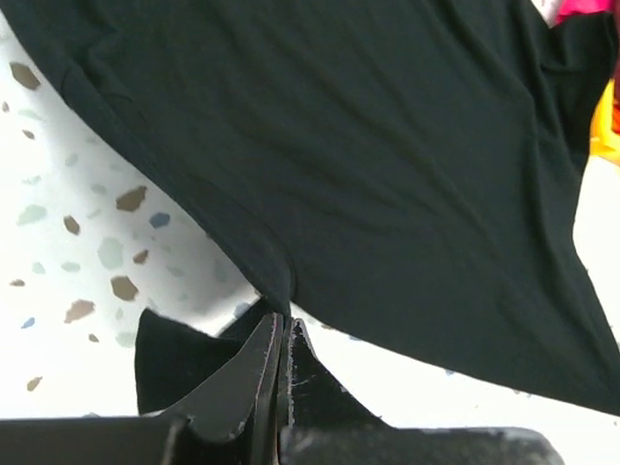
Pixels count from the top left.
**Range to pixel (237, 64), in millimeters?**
The camera is 390 mm from pixel (237, 64).

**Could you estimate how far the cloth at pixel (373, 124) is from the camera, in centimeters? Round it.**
Approximately 46 cm.

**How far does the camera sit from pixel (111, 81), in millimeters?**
Around 336 mm.

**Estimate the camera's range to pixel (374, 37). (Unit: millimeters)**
Close to 463 mm.

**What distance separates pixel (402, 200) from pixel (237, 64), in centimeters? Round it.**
21 cm or so.

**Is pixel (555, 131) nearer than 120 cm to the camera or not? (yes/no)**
yes

